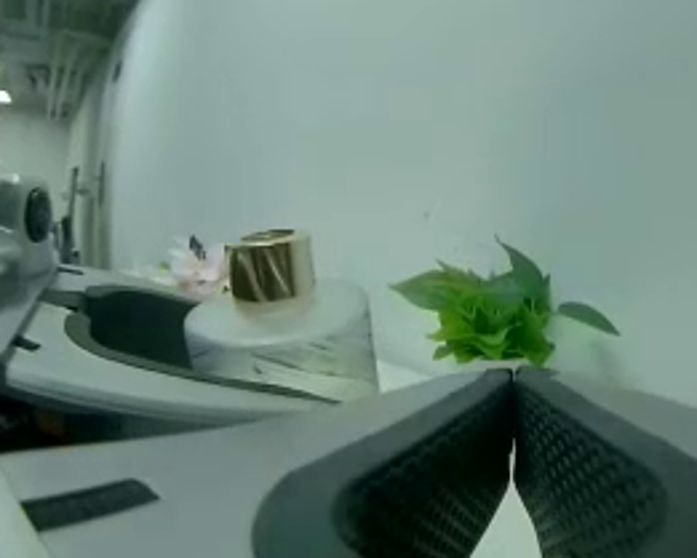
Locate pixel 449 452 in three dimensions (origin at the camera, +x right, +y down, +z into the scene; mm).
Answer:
(20, 40, 92)

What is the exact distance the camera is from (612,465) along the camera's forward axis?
70 millimetres

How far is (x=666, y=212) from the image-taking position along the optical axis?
0.971ft

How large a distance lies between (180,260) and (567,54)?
0.490 m

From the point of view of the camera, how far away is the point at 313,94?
2.434 ft

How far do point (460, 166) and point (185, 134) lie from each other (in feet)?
3.842

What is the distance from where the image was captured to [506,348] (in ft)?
1.137

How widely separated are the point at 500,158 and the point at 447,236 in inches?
4.99

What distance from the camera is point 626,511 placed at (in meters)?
0.065

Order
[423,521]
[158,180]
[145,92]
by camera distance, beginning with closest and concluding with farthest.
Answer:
[423,521]
[158,180]
[145,92]

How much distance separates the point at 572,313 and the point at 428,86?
14.24 inches

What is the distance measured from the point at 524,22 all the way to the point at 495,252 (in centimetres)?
28.7

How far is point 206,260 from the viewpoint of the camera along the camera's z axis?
47.7cm

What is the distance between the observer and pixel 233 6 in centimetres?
108.8

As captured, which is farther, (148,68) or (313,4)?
(148,68)

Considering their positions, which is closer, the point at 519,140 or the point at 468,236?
the point at 519,140

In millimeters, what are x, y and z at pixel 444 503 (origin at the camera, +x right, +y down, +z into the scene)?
(19, 53, 94)

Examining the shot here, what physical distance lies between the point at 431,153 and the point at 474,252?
0.149m

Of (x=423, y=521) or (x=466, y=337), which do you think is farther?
(x=466, y=337)

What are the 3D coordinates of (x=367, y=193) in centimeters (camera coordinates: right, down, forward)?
(2.5, -13.0, 63.5)

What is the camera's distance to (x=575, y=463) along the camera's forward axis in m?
0.082

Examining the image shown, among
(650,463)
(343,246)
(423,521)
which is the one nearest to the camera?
(650,463)

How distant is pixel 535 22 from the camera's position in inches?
14.58
